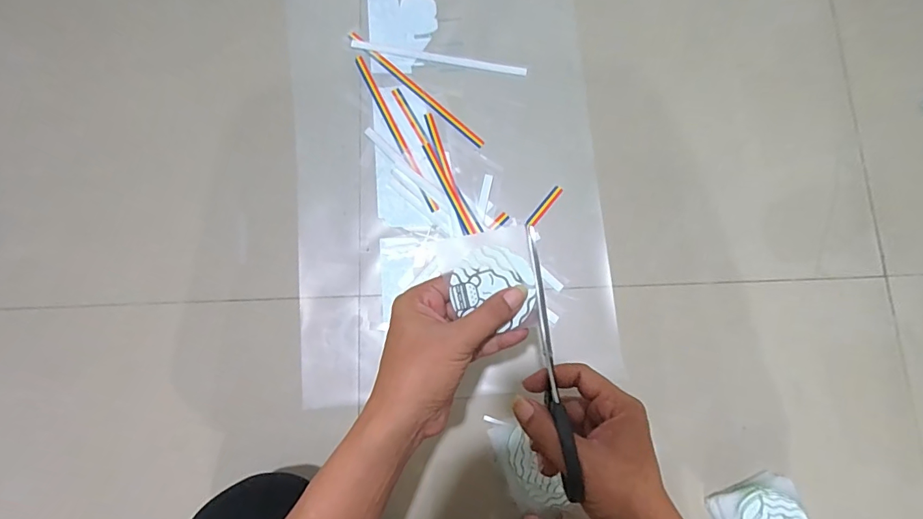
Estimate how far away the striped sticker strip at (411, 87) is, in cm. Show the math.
Endpoints: (349, 33), (483, 146)
Physical span: about 21.7 cm
Span in pixels = sqrt((483 - 349)^2 + (146 - 33)^2) = 175 px
Focal length: about 470 px
Distance = focal length * physical span / span in pixels = 470 * 21.7 / 175 = 58.3 cm
